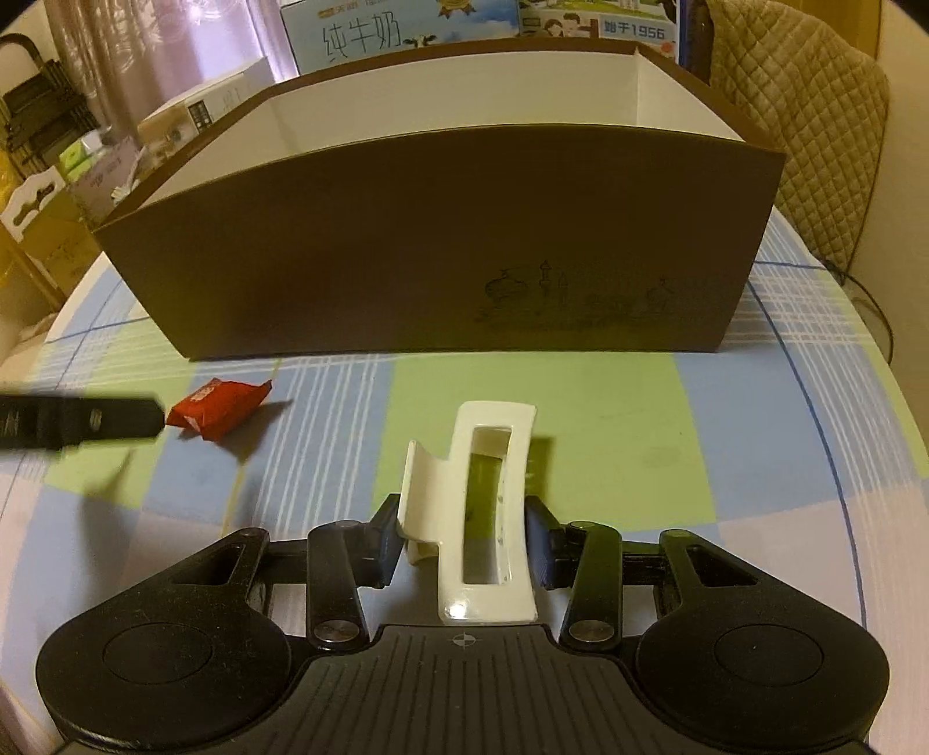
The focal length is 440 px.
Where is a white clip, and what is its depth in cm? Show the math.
Position in the image: (434, 488)
Edge pixels: (398, 513), (523, 512)
Apparent size = sqrt((523 - 398)^2 + (513 - 512)^2) = 125 px
True size: about 3.8 cm
Depth = focal length * true size / apparent size = 440 * 3.8 / 125 = 13.4 cm
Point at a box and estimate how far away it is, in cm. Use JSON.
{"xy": [533, 192], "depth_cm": 14.6}
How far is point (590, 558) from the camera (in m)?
0.080
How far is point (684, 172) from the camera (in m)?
0.127
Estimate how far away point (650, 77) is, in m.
0.243
